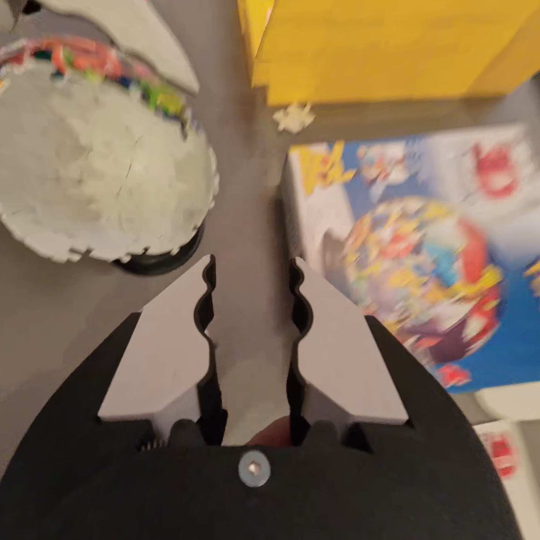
How much more distant than the surface at 55,123 is the surface at 473,181?
A. 5.9 cm B. 12.6 cm C. 2.7 cm D. 27.0 cm
A
how far away is the surface at 66,20 from the camera in this shot
A. 27.8 cm B. 59.1 cm
A
Judging by depth only, is the surface at 96,88 nearer to the viewer than the surface at 504,275?
A. No B. Yes
B
what depth is the surface at 116,225 at
A. 41.6 cm B. 11.1 cm C. 21.5 cm
C
What's the distance from my viewpoint to the surface at 134,38?
A. 7.9 cm B. 2.6 cm C. 4.5 cm D. 13.7 cm
D
If I drew a straight line from the surface at 66,20 to the surface at 96,88, how long would it be?
A. 44.8 cm B. 20.9 cm
B
